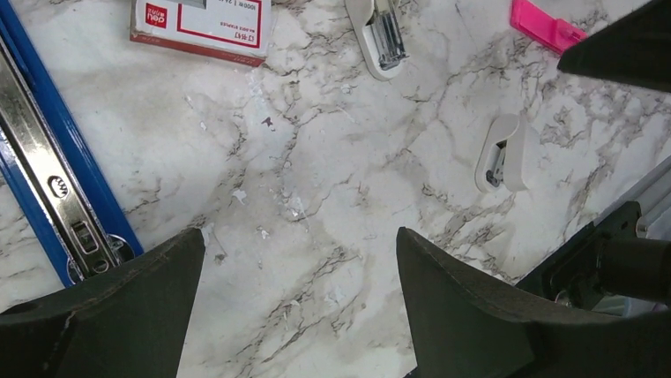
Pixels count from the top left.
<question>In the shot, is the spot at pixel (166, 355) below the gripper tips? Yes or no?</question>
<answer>Yes.</answer>
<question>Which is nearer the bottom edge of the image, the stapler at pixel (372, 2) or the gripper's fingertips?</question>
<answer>The gripper's fingertips are nearer the bottom of the image than the stapler at pixel (372, 2).</answer>
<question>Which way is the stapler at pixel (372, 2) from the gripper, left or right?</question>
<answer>The answer is right.</answer>
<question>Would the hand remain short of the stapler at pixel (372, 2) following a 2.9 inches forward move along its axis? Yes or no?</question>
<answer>Yes</answer>
